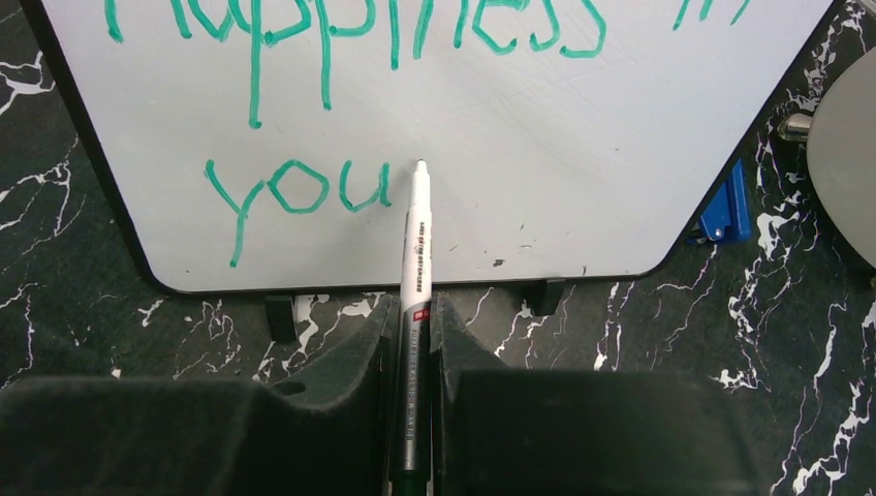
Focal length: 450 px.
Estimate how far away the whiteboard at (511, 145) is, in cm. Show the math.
Physical span ~ 28.4 cm
Opposite edges: (100, 145), (736, 145)
Span in the image = 736 - 100 = 636 px
Distance from the camera = focal length * physical span / span in the image = 450 * 28.4 / 636 = 20.1 cm
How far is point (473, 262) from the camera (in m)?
0.250
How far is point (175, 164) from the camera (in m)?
0.181
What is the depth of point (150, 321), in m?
0.241
